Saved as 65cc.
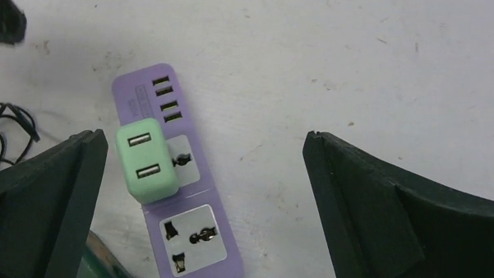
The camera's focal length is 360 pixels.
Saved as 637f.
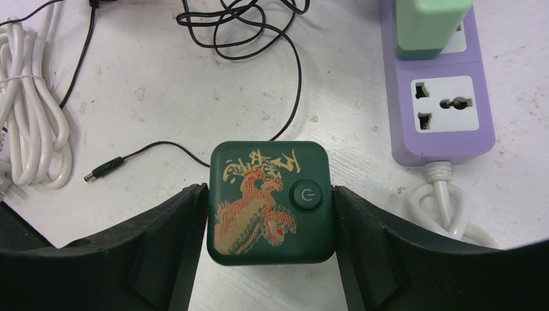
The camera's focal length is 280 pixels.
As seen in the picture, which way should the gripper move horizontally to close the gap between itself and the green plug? Right
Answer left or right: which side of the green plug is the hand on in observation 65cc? Right
